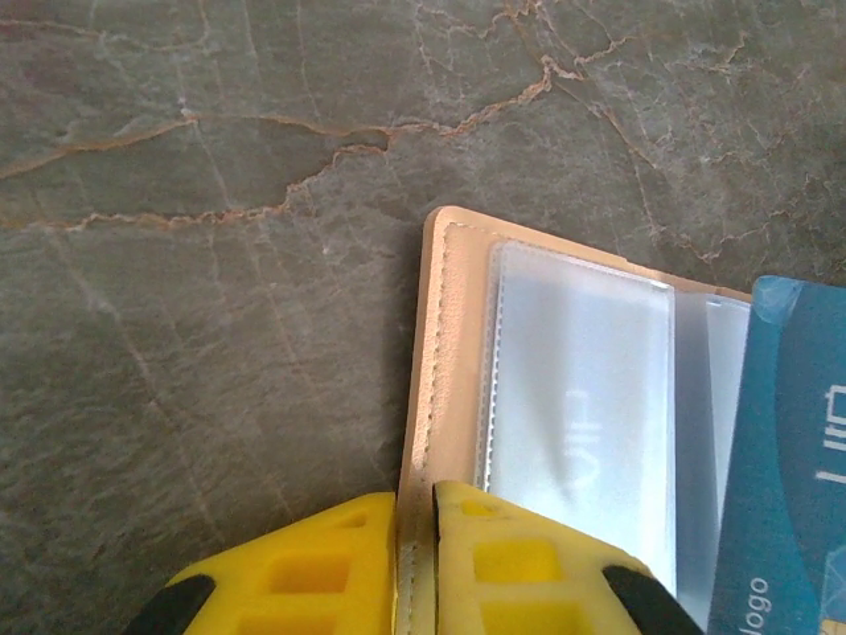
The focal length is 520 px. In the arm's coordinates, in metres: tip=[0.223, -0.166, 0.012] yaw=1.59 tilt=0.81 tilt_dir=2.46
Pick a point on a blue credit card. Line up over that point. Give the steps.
Blue credit card: pixel (793, 450)
Going straight down, the gripper lands at: (411, 507)
Gap right in the image ≈ 0.074 m
Gap up in the image ≈ 0.008 m
Image right, in the arm's axes = (cos(yaw), sin(yaw)) = (cos(1.59), sin(1.59)) = (-0.019, 1.000)
Image up, in the arm's axes = (-sin(yaw), cos(yaw)) = (-1.000, -0.019)
Move = gap right × image right + gap up × image up = 0.074 × (-0.019, 1.000) + 0.008 × (-1.000, -0.019) = (-0.009, 0.074) m
Goal = tip + move = (0.223, -0.166) + (-0.009, 0.074) = (0.214, -0.092) m
Length of the move = √((-0.009)² + 0.074²) = 0.075 m
Already lined up (within 0.02 m)? 0.075 ≥ 0.02, so no
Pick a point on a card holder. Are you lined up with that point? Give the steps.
Card holder: pixel (450, 331)
Going straight down, the gripper lands at: (411, 507)
Gap right in the image ≈ 0.008 m
Gap up in the image ≈ 0.033 m
Image right, in the arm's axes = (cos(yaw), sin(yaw)) = (cos(1.59), sin(1.59)) = (-0.019, 1.000)
Image up, in the arm's axes = (-sin(yaw), cos(yaw)) = (-1.000, -0.019)
Move = gap right × image right + gap up × image up = 0.008 × (-0.019, 1.000) + 0.033 × (-1.000, -0.019) = (-0.033, 0.007) m
Goal = tip + move = (0.223, -0.166) + (-0.033, 0.007) = (0.190, -0.159) m
Length of the move = √((-0.033)² + 0.007²) = 0.034 m
Lined up (within 0.02 m)? 0.034 ≥ 0.02, so no
